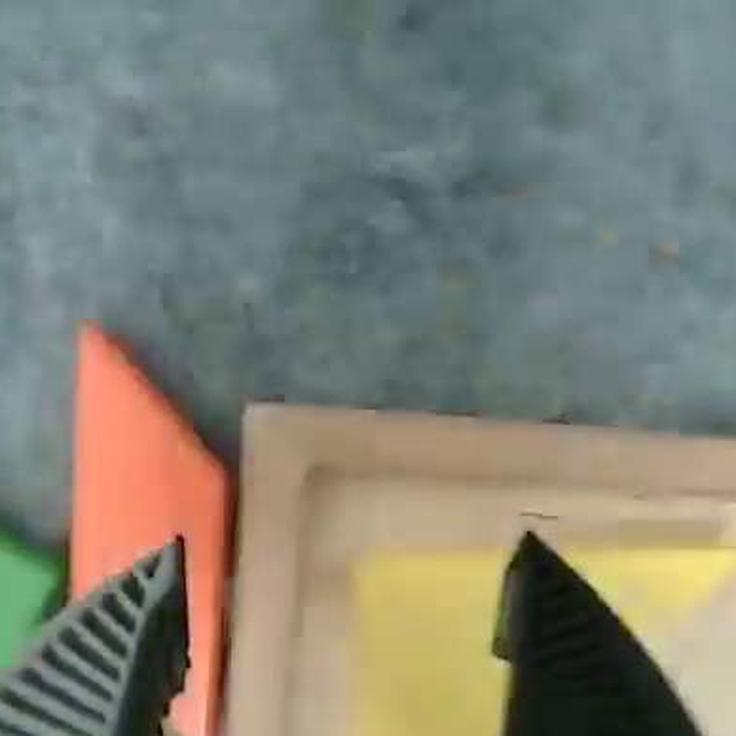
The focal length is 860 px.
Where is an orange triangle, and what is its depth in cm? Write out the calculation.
Pixel: (152, 484)
Endpoints: (73, 538), (226, 543)
Apparent size = sqrt((226 - 73)^2 + (543 - 538)^2) = 153 px
True size: about 2.6 cm
Depth = focal length * true size / apparent size = 860 * 2.6 / 153 = 14.6 cm
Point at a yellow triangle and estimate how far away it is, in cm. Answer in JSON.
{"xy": [429, 683], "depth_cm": 15.6}
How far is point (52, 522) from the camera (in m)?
0.150
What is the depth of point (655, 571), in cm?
15.8
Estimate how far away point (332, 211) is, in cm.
14.9
